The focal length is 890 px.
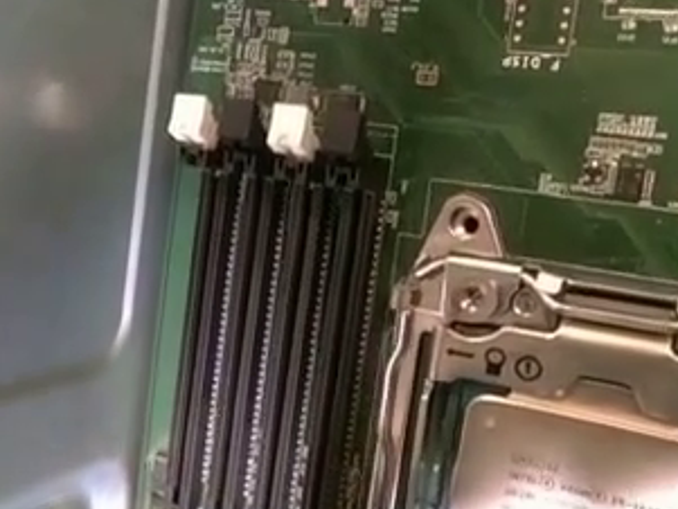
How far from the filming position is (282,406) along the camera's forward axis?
0.174 m

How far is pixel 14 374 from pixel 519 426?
8.7 cm

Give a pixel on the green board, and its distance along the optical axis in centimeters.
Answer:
[672,70], 14.8 centimeters

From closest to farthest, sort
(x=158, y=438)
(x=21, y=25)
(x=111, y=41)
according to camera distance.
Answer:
(x=21, y=25) → (x=111, y=41) → (x=158, y=438)

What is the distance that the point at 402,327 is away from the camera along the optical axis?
16.3 centimetres

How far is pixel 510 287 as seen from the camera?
154 millimetres

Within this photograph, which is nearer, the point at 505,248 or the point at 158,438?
the point at 505,248

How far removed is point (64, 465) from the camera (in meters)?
0.170

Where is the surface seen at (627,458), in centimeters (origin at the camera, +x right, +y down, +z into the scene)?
(4.6, 3.3, 14.6)

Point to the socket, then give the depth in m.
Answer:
[627,323], 0.146 m

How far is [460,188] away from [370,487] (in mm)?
58

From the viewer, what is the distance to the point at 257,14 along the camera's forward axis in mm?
175

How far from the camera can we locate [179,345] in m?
0.182

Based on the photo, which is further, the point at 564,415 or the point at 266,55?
the point at 266,55

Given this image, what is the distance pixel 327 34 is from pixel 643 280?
7.2 centimetres

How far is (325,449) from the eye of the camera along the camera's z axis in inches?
6.77

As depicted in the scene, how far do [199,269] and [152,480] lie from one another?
48 mm

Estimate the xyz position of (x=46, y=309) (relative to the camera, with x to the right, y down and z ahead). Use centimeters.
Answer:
(-5.3, 1.0, 15.7)

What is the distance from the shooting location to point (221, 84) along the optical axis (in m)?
0.178
